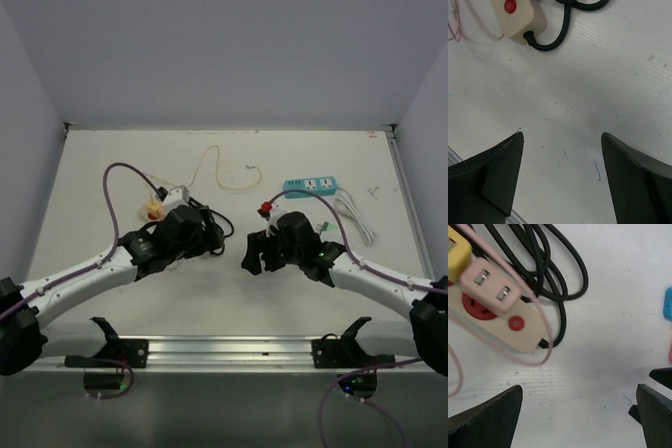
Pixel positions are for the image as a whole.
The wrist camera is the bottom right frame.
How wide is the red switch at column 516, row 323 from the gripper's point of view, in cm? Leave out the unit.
1.5
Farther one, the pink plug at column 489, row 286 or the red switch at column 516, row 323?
red switch
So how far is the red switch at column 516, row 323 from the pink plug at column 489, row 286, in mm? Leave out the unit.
57
